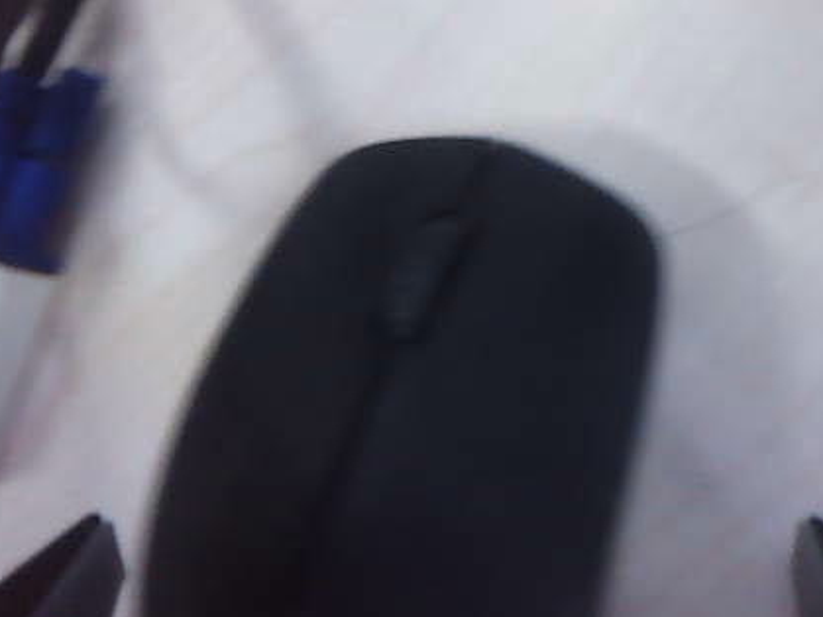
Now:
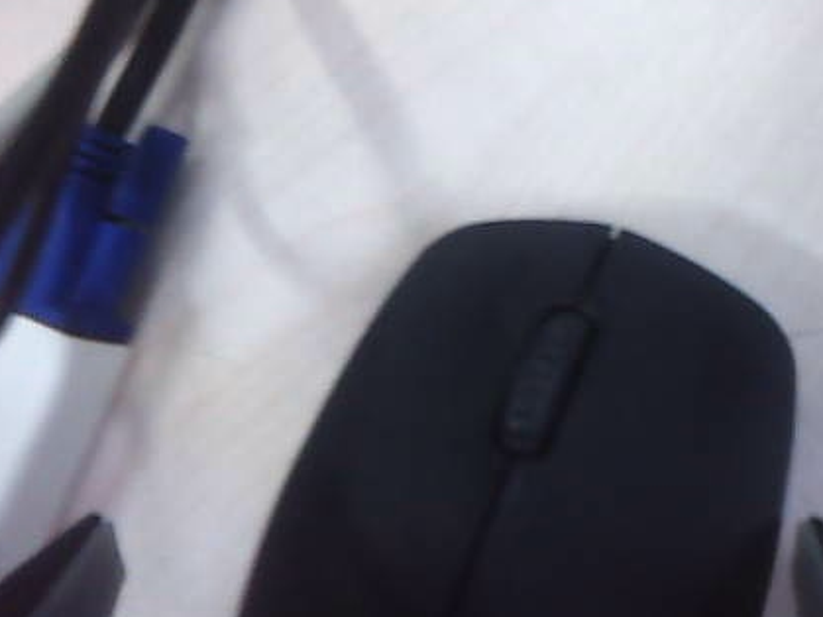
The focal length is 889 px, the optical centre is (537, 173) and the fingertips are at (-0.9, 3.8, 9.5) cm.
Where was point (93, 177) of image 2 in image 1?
[9, 118]
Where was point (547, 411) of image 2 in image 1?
[425, 304]
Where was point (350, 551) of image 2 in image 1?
[248, 436]
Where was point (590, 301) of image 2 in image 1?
[468, 205]
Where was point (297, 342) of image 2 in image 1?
[215, 264]
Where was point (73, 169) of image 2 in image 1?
out of view
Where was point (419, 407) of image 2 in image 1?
[310, 306]
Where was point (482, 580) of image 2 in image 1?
[364, 456]
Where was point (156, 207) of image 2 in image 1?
[75, 145]
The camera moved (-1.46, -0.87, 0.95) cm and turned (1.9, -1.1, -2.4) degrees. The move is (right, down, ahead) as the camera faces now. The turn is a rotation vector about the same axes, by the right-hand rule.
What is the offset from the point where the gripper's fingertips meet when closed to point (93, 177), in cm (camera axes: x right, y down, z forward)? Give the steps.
Match in image 1: (9, 118)
Lens distortion: small
Without the rotation = (9, 118) rotated by (-1.9, 1.1, 2.4) degrees = (35, 127)
Parallax in x = 35 - 93 = -58 px
Pixels from centre = 35 - 537 = -502 px
Depth = (focal length * move right - pixels from centre * move ahead) / parallax = (889 * (-1.46) - (-502) * 0.95) / (-58) = (-1297.94 - (-476.9)) / (-58) = -821.04 / (-58) = 14.2 cm
Right of the camera = (x - centre x) * depth / focal length = (93 - 537) * 14.2 / 889 = -7.1 cm
Down from the camera = (y - centre y) * depth / focal length = (177 - 173) * 14.2 / 889 = 0.1 cm
Offset = (right, down, depth) - fingertips = (-7.1, 0.1, 14.2) - (-0.9, 3.8, 9.5) = (-6.2, -3.7, 4.7) cm
Between the fingers? no
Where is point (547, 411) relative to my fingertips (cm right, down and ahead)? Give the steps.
Match in image 1: (425, 304)
Lens distortion: small
Without the rotation = (425, 304) rotated by (-1.9, 1.1, 2.4) degrees = (436, 329)
Parallax in x = 436 - 547 = -111 px
Pixels from centre = 436 - 537 = -101 px
Depth = (focal length * move right - pixels from centre * move ahead) / parallax = (889 * (-1.46) - (-101) * 0.95) / (-111) = (-1297.94 - (-95.95)) / (-111) = -1201.99 / (-111) = 10.8 cm
Right of the camera = (x - centre x) * depth / focal length = (547 - 537) * 10.8 / 889 = 0.1 cm
Down from the camera = (y - centre y) * depth / focal length = (411 - 173) * 10.8 / 889 = 2.9 cm
Offset = (right, down, depth) - fingertips = (0.1, 2.9, 10.8) - (-0.9, 3.8, 9.5) = (1.0, -0.9, 1.3) cm
Between the fingers? no
